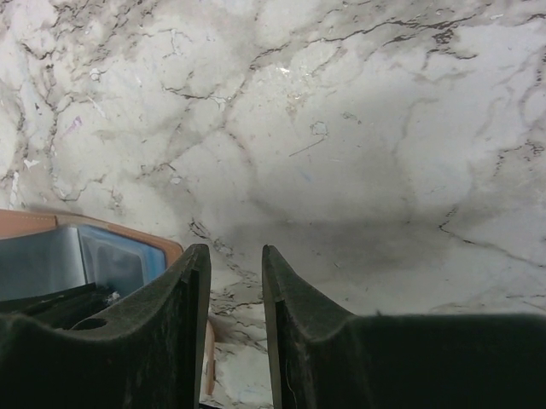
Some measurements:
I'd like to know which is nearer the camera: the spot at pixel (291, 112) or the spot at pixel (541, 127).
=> The spot at pixel (541, 127)
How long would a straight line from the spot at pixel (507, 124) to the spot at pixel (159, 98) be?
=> 147 mm
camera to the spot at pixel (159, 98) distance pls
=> 181 mm
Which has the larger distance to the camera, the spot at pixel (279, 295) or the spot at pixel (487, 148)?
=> The spot at pixel (487, 148)
